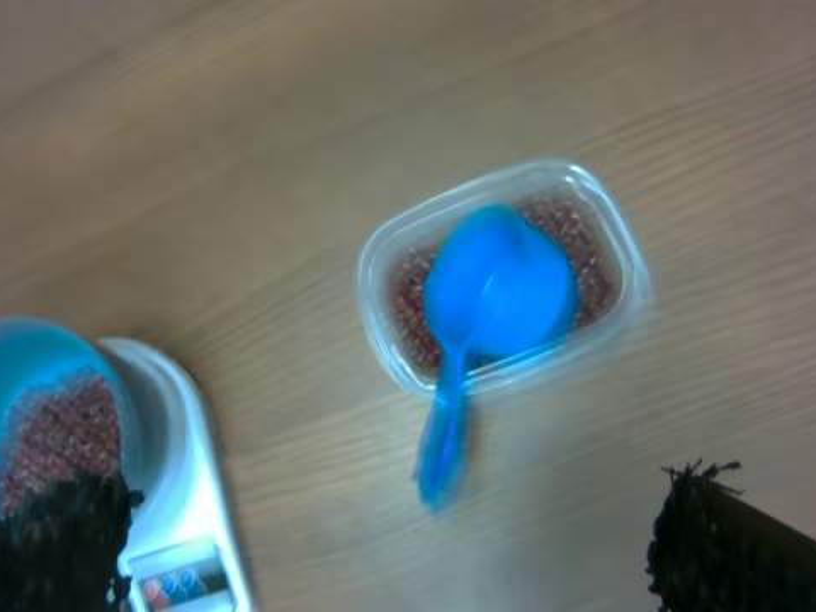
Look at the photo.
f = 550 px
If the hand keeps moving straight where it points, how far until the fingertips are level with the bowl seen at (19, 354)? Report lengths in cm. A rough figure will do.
25 cm
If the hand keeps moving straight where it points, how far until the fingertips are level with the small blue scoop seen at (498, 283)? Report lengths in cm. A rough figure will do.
20 cm
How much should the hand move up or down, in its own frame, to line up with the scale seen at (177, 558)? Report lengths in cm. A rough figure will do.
25 cm down
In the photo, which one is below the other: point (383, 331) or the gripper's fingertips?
The gripper's fingertips
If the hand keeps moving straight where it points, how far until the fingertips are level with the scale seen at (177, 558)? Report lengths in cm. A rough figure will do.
20 cm
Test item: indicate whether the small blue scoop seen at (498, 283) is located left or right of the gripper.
Right
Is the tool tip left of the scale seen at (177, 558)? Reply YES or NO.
NO
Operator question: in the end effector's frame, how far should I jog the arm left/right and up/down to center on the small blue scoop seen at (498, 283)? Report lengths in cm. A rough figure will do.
5 cm right, then 4 cm down
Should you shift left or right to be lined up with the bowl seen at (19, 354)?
Left
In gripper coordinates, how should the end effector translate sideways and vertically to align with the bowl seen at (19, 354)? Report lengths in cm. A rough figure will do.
26 cm left, then 12 cm down
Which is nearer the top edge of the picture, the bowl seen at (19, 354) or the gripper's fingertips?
The bowl seen at (19, 354)
